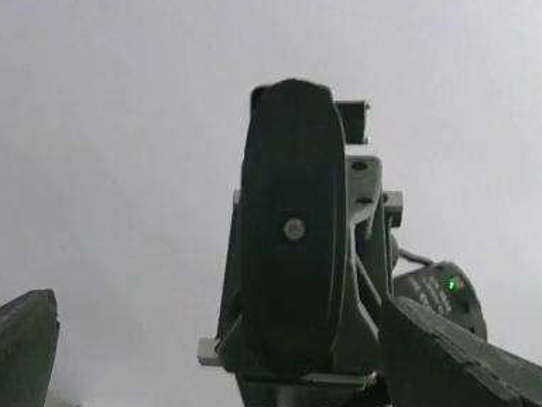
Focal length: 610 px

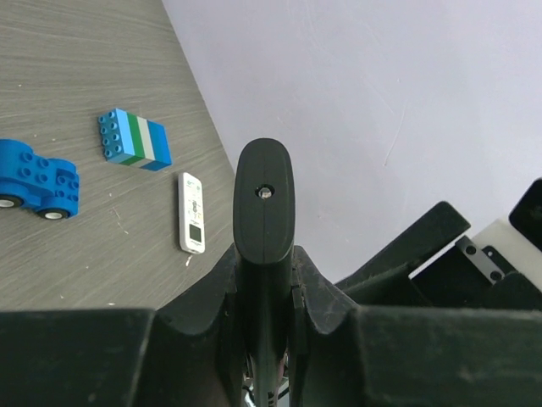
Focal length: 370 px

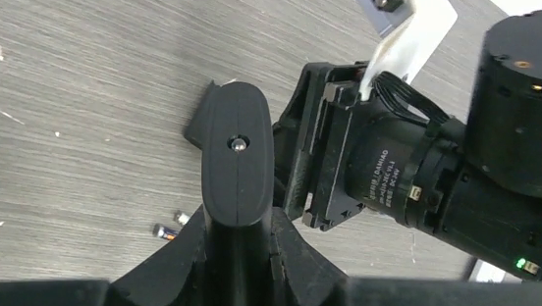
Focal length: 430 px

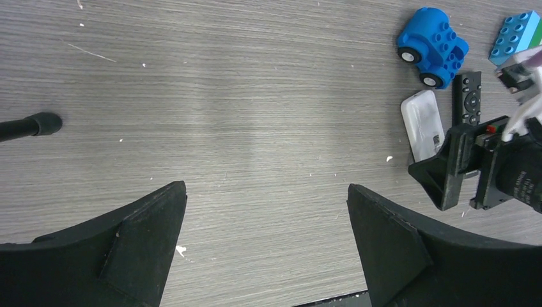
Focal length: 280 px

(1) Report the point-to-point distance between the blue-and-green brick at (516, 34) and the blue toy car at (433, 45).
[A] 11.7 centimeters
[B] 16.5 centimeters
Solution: B
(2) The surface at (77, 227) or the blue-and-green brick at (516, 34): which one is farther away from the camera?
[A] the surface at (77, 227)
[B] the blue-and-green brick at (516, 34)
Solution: B
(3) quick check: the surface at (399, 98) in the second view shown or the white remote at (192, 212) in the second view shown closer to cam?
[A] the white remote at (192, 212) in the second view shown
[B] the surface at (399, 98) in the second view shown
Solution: A
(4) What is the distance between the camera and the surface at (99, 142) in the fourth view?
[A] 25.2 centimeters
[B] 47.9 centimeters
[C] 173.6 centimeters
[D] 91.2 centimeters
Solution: A
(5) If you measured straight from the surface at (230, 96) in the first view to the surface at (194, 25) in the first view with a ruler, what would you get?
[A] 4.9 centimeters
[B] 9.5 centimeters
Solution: B
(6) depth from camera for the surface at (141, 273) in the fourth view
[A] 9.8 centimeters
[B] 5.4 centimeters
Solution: A
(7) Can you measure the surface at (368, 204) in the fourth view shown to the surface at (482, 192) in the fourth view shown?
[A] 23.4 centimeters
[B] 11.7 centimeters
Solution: A
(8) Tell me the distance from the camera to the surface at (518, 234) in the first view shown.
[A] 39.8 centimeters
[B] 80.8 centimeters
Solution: B
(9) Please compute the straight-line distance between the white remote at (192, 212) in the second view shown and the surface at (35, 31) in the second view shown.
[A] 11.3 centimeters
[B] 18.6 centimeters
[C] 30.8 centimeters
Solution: C
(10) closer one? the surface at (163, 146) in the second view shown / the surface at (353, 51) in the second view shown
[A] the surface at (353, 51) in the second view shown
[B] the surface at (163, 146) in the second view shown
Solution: B
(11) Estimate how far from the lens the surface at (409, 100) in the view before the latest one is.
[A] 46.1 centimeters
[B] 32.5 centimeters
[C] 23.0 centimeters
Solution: C
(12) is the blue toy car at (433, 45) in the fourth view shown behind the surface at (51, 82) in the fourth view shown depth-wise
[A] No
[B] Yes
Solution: B
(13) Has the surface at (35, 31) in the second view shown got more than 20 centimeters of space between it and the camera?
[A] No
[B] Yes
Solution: B
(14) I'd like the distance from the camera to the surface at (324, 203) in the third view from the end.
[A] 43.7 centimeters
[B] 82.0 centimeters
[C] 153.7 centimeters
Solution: B
